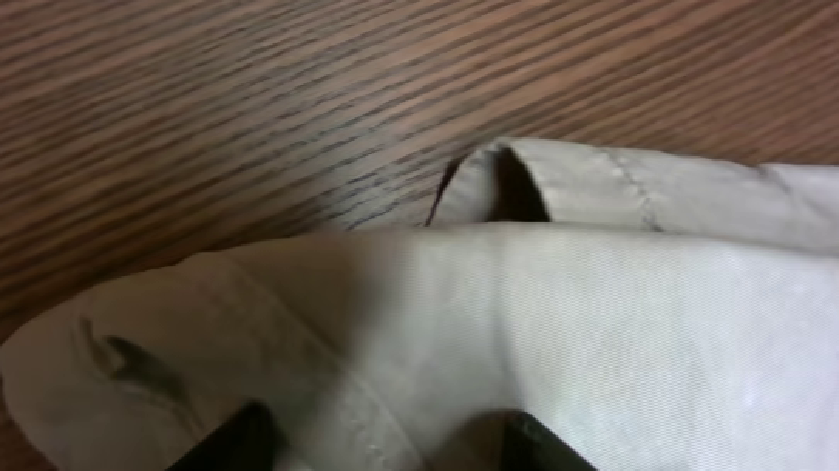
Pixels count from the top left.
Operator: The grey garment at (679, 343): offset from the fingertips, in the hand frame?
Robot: right: 63 mm / up: 7 mm / forward: 18 mm
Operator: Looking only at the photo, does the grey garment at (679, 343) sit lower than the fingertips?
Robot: no
